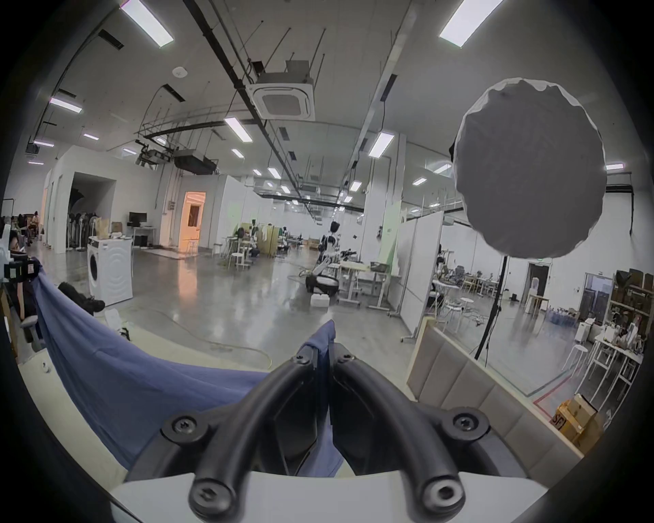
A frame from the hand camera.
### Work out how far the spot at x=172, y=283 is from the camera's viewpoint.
About 294.7 cm.

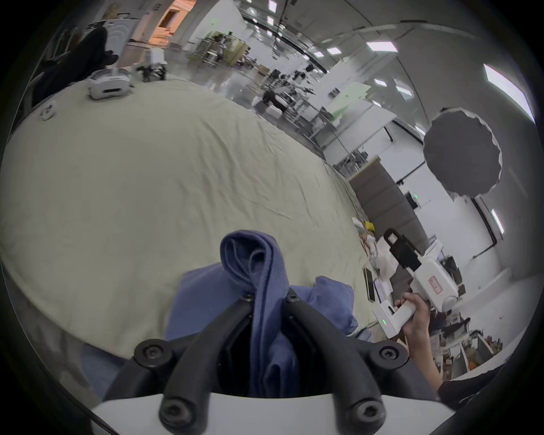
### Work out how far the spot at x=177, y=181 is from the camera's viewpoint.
About 30.8 cm.

